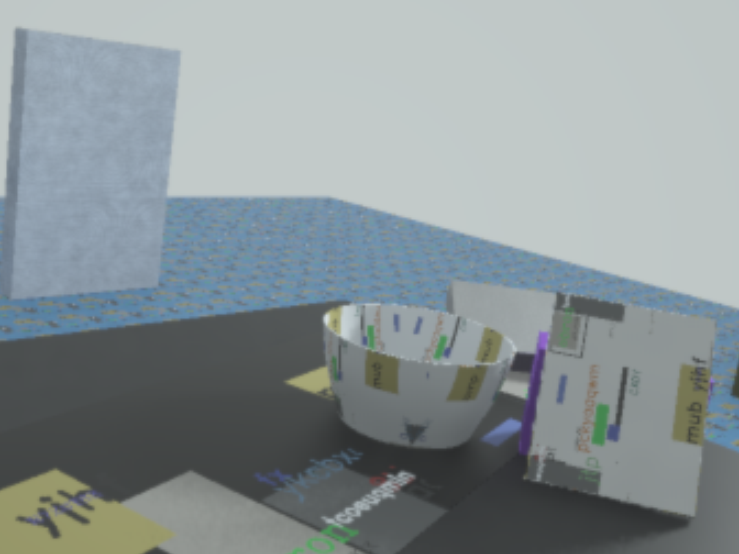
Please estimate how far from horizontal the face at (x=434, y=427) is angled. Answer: approx. 69 degrees
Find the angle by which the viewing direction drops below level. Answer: approx. 13 degrees
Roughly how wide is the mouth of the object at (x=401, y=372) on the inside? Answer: approx. 13 centimeters
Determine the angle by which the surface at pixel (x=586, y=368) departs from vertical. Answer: approx. 28 degrees
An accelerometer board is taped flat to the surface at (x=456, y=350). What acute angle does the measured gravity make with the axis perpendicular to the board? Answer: approx. 75 degrees
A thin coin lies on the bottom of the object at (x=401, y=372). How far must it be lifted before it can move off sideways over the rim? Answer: approx. 6 centimeters
